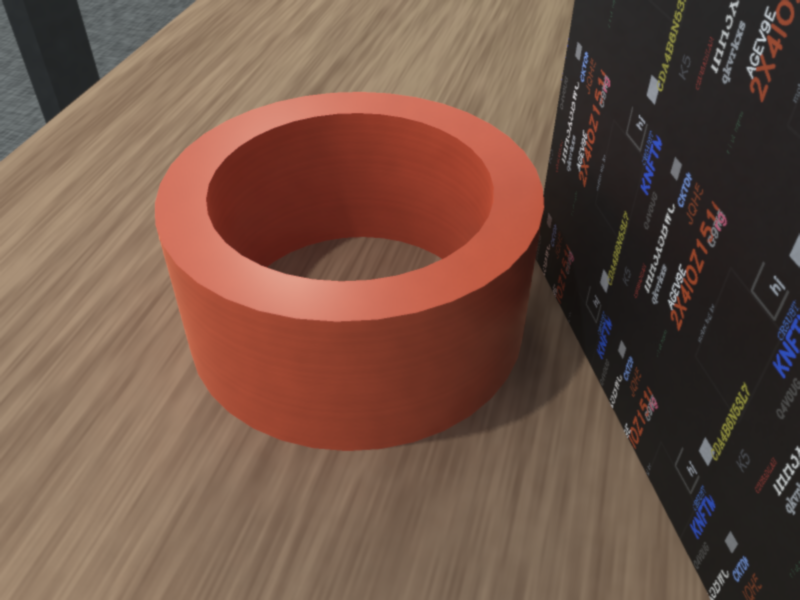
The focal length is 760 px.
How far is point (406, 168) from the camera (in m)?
0.240
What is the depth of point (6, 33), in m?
2.133
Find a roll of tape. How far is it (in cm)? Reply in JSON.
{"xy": [362, 332], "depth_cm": 16.8}
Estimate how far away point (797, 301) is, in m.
0.127
